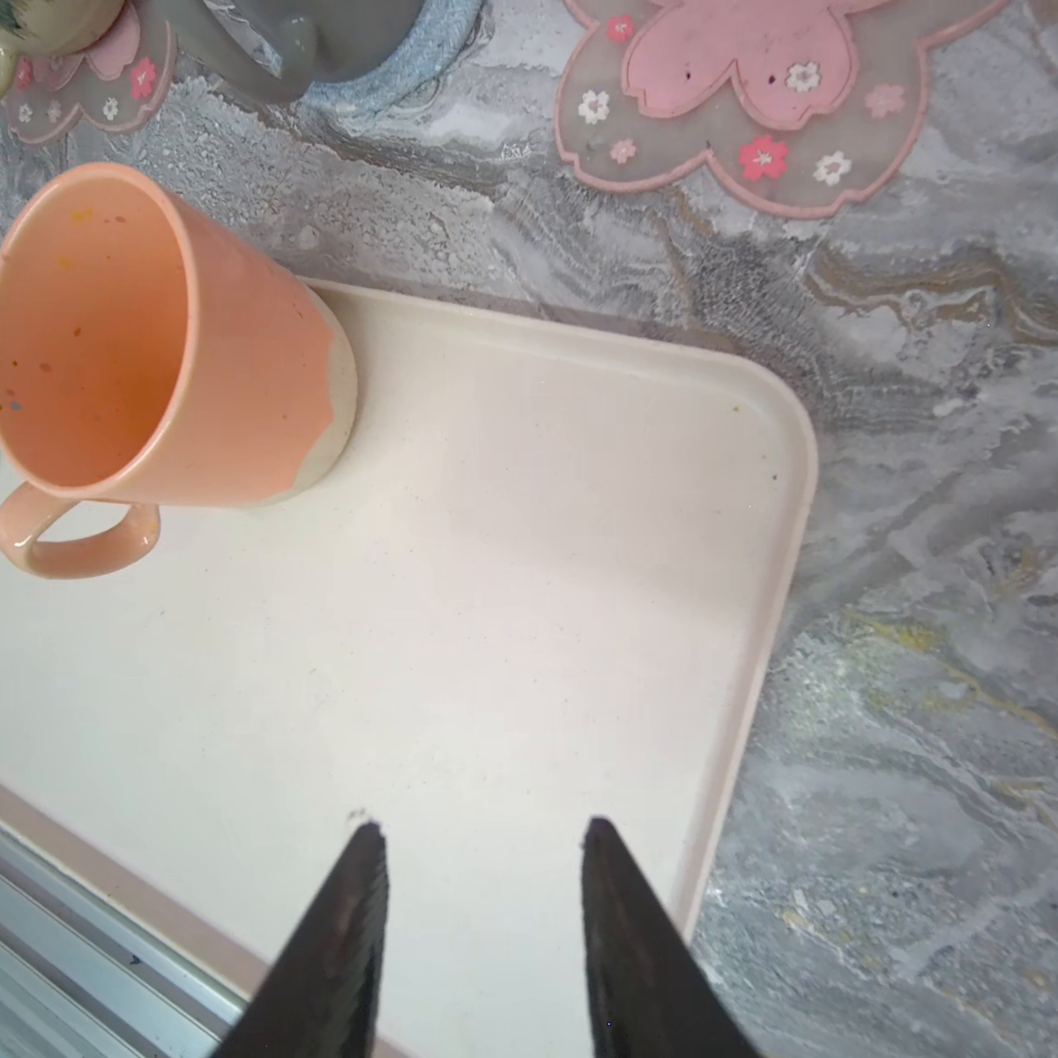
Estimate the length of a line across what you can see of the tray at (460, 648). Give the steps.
True span ~ 23.8 cm
Edge pixels: (301, 912), (429, 301)
Apparent span = sqrt((429 - 301)**2 + (912 - 301)**2) = 624 px
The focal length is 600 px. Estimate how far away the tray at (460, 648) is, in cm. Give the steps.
Distance from the camera = focal length * true span / apparent span = 600 * 23.8 / 624 = 22.9 cm
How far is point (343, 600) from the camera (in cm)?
24.6
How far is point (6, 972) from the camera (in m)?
0.31
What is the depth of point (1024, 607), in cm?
17.3
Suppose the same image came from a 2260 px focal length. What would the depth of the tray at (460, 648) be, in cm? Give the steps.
Distance from the camera = focal length * true span / apparent span = 2260 * 23.8 / 624 = 86.2 cm
